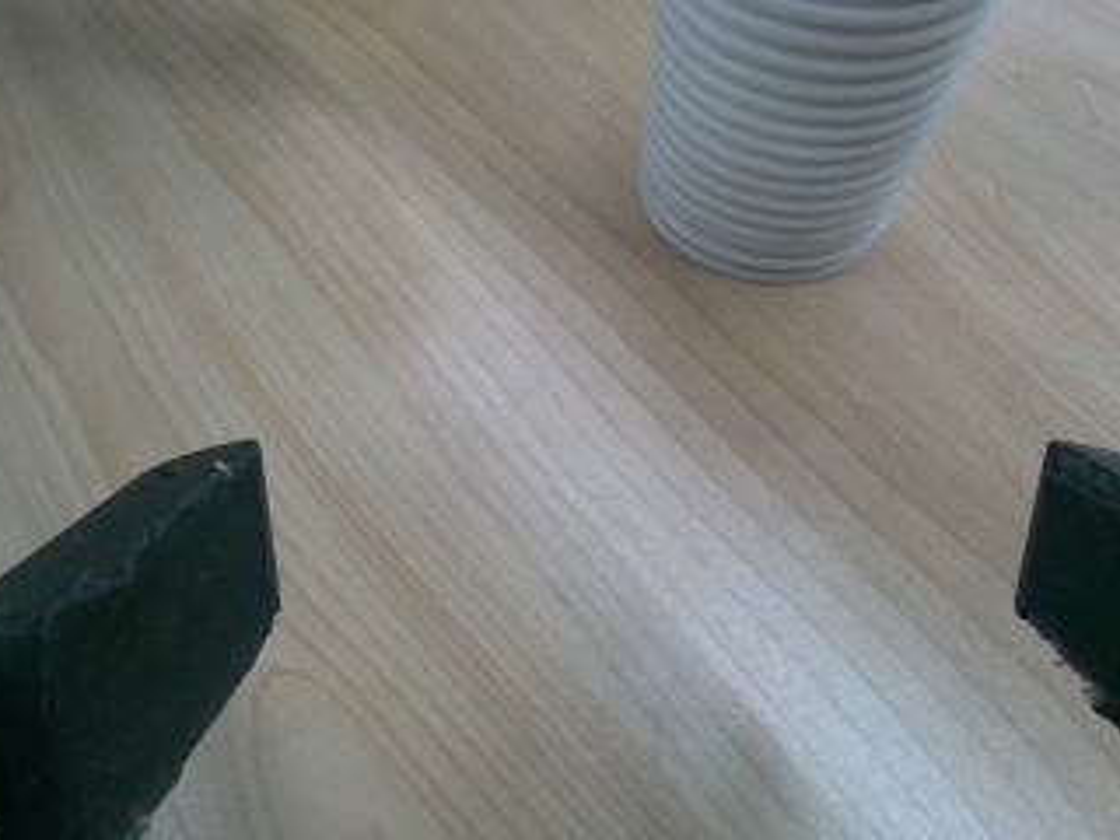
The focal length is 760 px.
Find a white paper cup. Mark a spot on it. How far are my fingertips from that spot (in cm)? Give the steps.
Where the fingertips would meet: pixel (636, 463), depth ≈ 11.2 cm
White paper cup: pixel (803, 85), depth ≈ 15.4 cm
Ahead = object depth − fingertip depth = 15.4 − 11.2 = 4.2 cm
Right of the fingertips ≈ 3.7 cm
Down from the fingertips ≈ -7.4 cm
Distance = √(ahead² + right² + down²) = √(4.2² + 3.7² + (-7.4)²) = 9.3 cm
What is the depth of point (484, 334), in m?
0.197
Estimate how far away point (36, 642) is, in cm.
5.4
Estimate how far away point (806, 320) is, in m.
0.200
